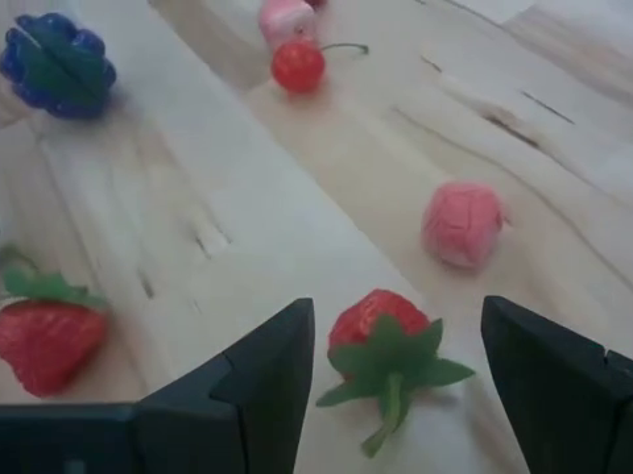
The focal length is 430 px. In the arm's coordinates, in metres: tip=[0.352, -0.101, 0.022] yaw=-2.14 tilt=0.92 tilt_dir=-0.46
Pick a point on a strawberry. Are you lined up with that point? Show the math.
Strawberry: pixel (381, 335)
Spot straight below the gripper: (402, 321)
Error right in the picture ≈ -0.006 m
Error up in the picture ≈ -0.004 m
Picture right, in the arm's axes = (cos(yaw), sin(yaw)) = (cos(-2.14), sin(-2.14)) = (-0.539, -0.842)
Picture up, in the arm's axes = (-sin(yaw), cos(yaw)) = (0.842, -0.539)
Move = error right × picture right + error up × picture up = -0.006 × (-0.539, -0.842) + (-0.004) × (0.842, -0.539) = (0.000, 0.007) m
New position = tip + move = (0.352, -0.101) + (0.000, 0.007) = (0.352, -0.094) m
Length of the move = √(0.000² + 0.007²) = 0.007 m
Lined up (within 0.02 m)? 0.007 < 0.02, so yes
